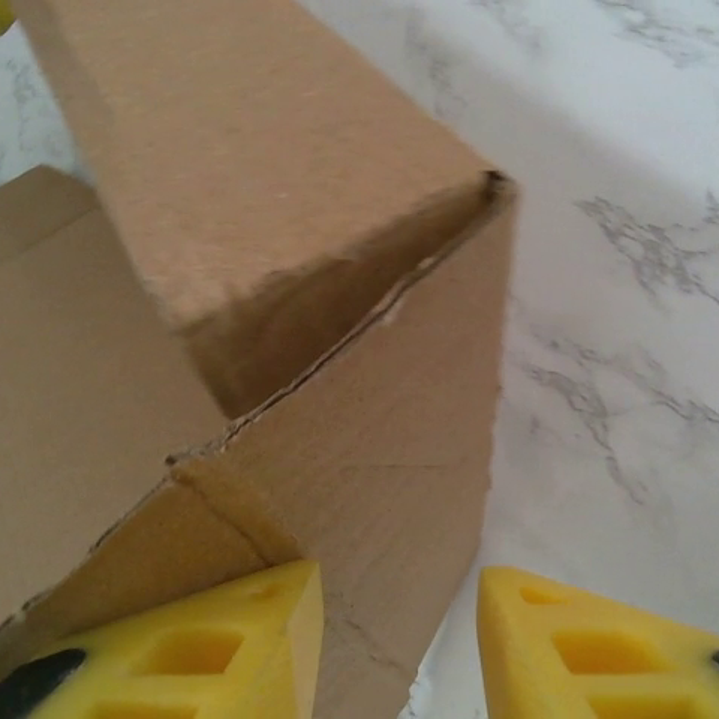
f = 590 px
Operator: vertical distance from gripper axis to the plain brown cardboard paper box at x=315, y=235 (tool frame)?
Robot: 5.4 cm up.
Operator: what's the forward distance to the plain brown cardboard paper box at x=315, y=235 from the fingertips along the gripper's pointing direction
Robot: 0.9 cm.
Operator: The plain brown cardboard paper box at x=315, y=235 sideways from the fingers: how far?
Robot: 1.2 cm to the left.
